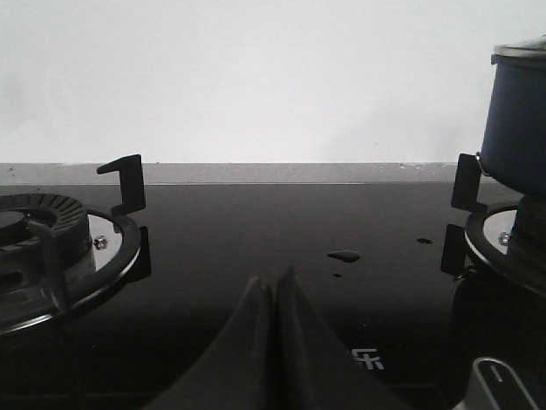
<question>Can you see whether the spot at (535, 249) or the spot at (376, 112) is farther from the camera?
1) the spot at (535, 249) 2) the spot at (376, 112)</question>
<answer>2</answer>
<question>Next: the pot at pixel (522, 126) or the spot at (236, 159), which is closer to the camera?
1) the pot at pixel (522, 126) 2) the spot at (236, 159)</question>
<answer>1</answer>
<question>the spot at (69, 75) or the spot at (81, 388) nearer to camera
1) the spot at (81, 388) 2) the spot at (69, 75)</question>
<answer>1</answer>
